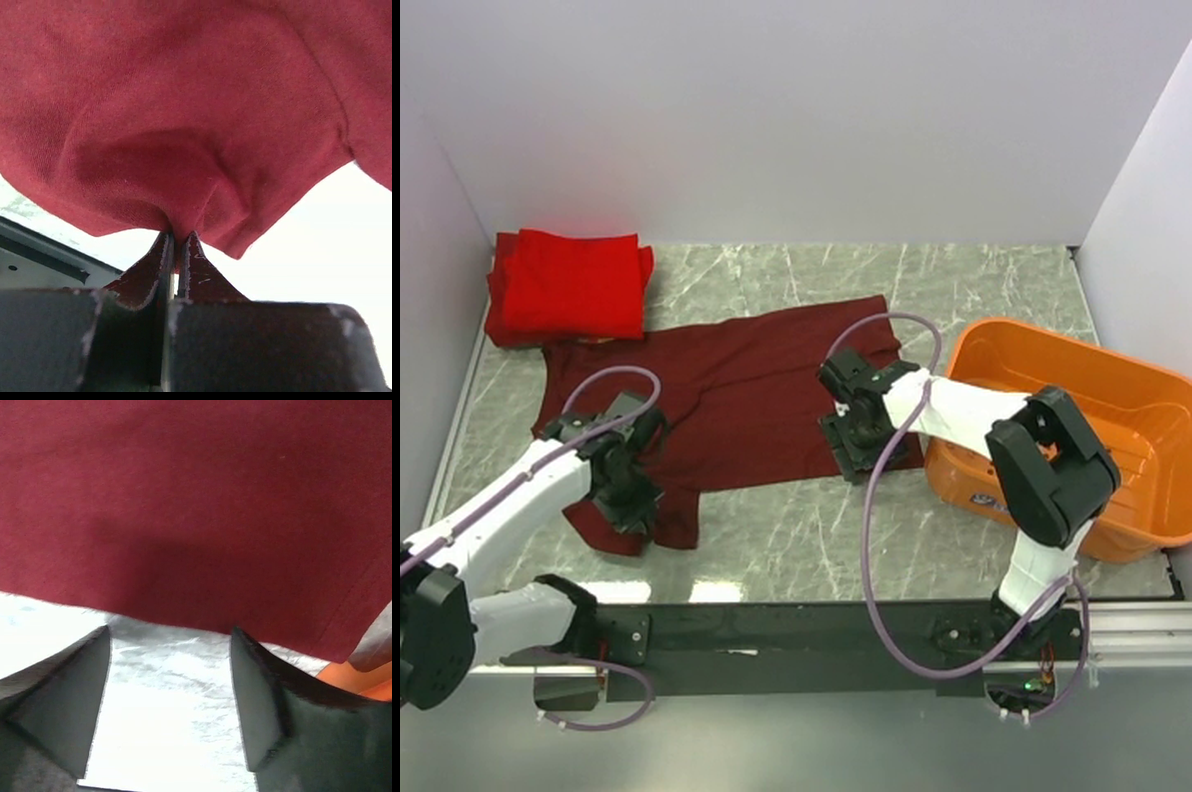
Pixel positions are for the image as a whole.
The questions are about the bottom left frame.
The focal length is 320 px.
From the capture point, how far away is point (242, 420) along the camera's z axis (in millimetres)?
100

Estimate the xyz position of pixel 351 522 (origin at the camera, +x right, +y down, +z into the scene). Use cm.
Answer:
(6.0, -2.8, 12.6)

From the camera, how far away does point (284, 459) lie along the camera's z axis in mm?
109

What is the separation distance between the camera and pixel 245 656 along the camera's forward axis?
0.110 m

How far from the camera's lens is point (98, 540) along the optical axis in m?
0.121

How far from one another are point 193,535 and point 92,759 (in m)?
0.195

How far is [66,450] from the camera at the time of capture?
100mm

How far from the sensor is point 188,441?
102mm

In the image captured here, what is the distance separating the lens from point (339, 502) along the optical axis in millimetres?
120

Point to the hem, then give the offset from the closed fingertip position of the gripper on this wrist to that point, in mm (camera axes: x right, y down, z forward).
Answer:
(171, 616), offset (1, -8, 0)

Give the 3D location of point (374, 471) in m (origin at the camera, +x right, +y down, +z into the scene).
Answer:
(0.062, -0.043, 0.114)

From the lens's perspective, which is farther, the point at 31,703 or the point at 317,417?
the point at 317,417

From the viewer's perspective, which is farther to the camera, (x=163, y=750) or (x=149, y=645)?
(x=163, y=750)

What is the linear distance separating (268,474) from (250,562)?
1.42 inches

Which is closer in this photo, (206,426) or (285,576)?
(206,426)

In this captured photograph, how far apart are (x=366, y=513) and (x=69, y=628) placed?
0.444 ft

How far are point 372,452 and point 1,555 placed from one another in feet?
0.459

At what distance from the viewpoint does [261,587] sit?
0.466ft
